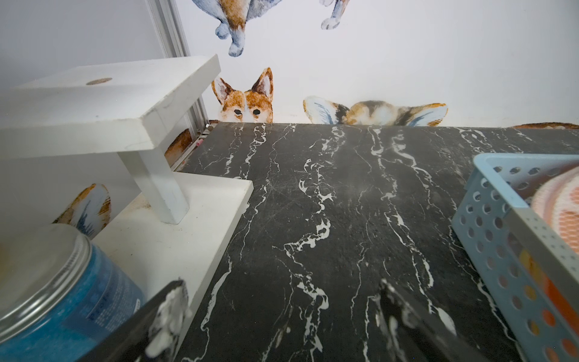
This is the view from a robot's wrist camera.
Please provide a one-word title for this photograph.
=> Countertop
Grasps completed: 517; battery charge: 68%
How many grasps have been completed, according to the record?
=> 517 grasps
Pick the nearer of the blue jar near (63, 288) and point (383, 98).
=> the blue jar near (63, 288)
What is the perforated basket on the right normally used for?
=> Holding and storing items
Please estimate how far the blue jar near (63, 288) lies from point (310, 113). I need it in mm.
=> 437 millimeters
Which of point (476, 164) and point (310, 113) is at the greater distance from the camera?
=> point (310, 113)
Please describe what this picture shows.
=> A dark, marble-patterned surface is seen with a white stand and a lidded container on the left, a perforated plastic basket on the right, and painted animals decorating the wall behind.
How far back from the lens is point (509, 338) in mm?
=> 152 millimeters
